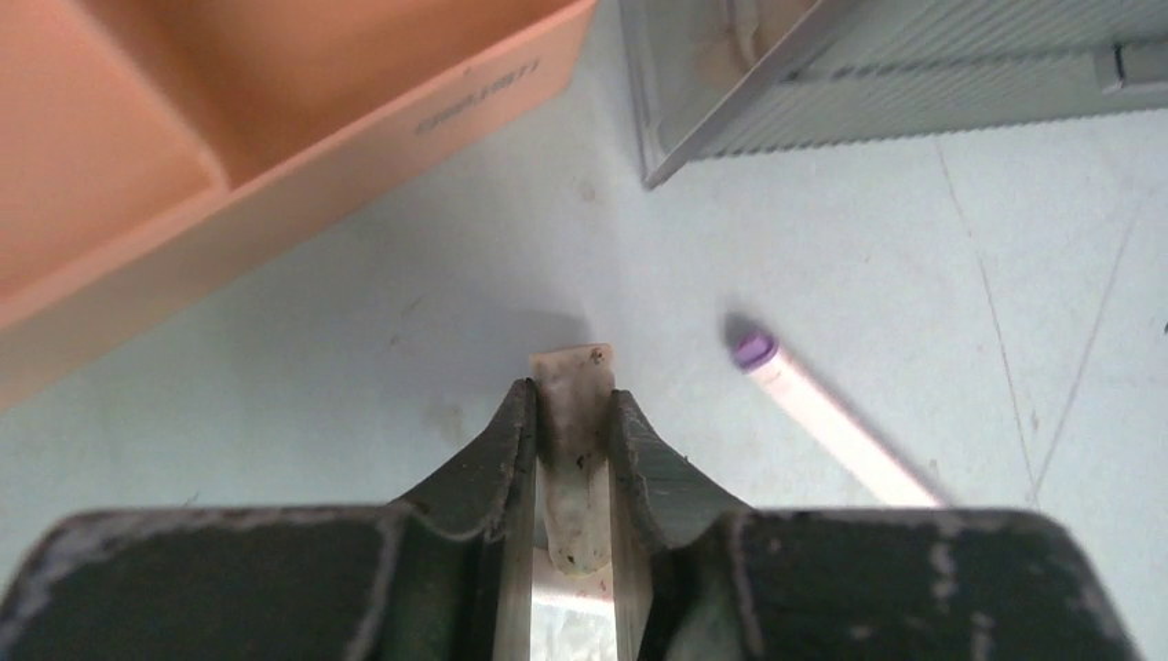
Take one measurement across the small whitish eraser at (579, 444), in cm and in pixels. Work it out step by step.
Physical span ≈ 5.5 cm
Edges: (570, 347), (591, 572)
Span in the image = √((591 − 570)² + (572 − 347)²) = 226 px
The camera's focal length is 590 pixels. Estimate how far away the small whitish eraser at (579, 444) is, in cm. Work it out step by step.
Depth = focal length × physical span ÷ span in the image = 590 × 5.5 ÷ 226 = 14.4 cm
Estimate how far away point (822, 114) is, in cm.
13.5
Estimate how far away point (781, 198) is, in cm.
17.0
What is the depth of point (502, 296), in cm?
15.5
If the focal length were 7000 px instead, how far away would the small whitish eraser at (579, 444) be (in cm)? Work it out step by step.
Depth = focal length × physical span ÷ span in the image = 7000 × 5.5 ÷ 226 = 170.4 cm
